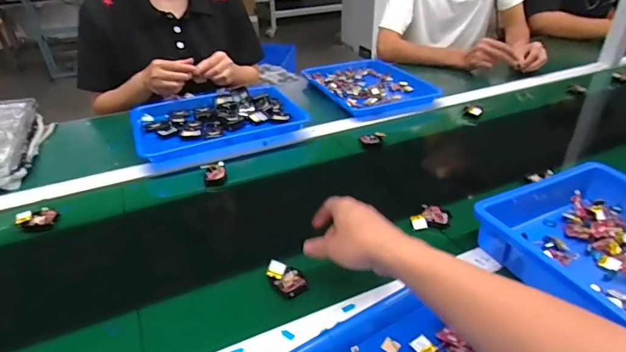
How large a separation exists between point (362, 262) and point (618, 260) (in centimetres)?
34.1

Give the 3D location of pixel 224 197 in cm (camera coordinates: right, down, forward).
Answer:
(-25.8, 6.3, 119.3)

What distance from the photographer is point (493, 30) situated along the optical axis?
1.346 metres

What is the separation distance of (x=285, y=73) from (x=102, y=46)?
3.165ft

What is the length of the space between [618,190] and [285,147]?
553 millimetres

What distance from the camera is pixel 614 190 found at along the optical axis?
575 mm

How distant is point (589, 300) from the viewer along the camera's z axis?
40.8 centimetres

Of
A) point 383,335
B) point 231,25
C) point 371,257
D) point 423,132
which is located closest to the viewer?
point 371,257

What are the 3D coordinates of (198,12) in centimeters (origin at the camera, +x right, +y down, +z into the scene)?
(-27.3, -39.1, 97.7)

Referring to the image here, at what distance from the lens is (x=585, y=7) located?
5.098 ft

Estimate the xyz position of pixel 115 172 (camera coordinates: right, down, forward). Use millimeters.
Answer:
(-341, -6, 706)

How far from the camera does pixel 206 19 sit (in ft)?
3.245

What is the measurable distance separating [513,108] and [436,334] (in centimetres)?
87.9

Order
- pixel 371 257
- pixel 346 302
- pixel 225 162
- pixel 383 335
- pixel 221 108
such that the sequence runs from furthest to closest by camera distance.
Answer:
pixel 221 108 > pixel 225 162 > pixel 346 302 > pixel 383 335 > pixel 371 257

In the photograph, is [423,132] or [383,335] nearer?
[383,335]

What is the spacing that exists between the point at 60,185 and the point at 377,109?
0.629 metres

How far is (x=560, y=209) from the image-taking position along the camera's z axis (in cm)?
58.0

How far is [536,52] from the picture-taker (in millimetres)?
1071

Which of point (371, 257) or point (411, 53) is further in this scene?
point (411, 53)

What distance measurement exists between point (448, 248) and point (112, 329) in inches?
35.48

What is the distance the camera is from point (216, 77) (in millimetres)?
911

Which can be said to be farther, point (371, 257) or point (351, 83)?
point (351, 83)

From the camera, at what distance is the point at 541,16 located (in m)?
1.359
